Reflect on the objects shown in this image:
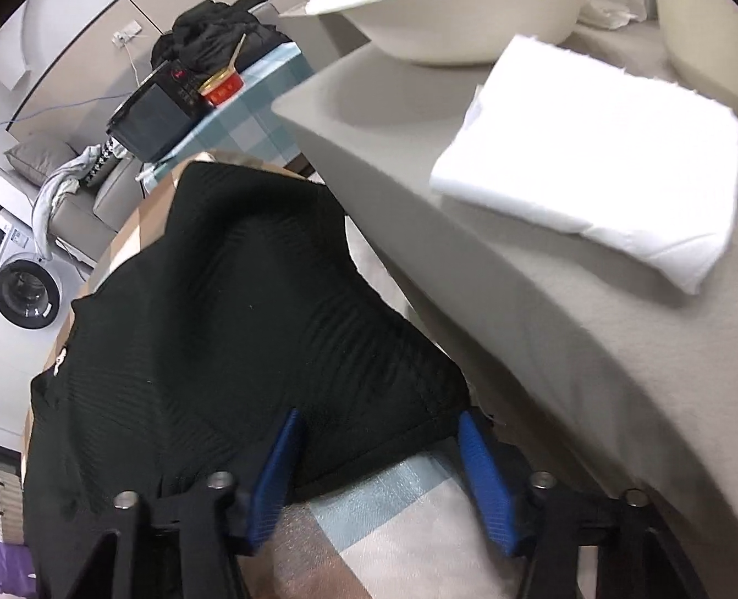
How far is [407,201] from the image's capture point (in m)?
0.107

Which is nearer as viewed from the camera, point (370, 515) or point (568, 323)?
point (568, 323)

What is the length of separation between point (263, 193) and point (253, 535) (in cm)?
20.8

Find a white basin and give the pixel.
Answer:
(446,14)

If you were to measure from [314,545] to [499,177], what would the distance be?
0.144m

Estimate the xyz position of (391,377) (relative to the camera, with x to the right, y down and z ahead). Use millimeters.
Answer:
(9, 32, 136)

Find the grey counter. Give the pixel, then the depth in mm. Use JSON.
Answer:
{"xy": [556, 294], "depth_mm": 66}

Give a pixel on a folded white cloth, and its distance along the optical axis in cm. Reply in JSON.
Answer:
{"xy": [600, 156], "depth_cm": 5.7}

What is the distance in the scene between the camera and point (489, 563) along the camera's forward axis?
84mm

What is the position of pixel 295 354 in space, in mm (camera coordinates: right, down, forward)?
(-33, 24, 147)

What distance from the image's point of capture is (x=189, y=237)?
18.9 centimetres

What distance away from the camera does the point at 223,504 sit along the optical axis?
0.216ft

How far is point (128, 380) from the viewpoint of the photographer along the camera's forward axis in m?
0.175

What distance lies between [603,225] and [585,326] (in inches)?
0.85

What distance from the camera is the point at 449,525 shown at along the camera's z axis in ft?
0.316

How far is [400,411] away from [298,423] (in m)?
0.039

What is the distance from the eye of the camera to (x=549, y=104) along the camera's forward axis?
6.4 cm

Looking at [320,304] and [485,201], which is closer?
[485,201]

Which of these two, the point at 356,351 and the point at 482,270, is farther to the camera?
the point at 356,351

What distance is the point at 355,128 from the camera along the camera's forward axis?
0.404 ft
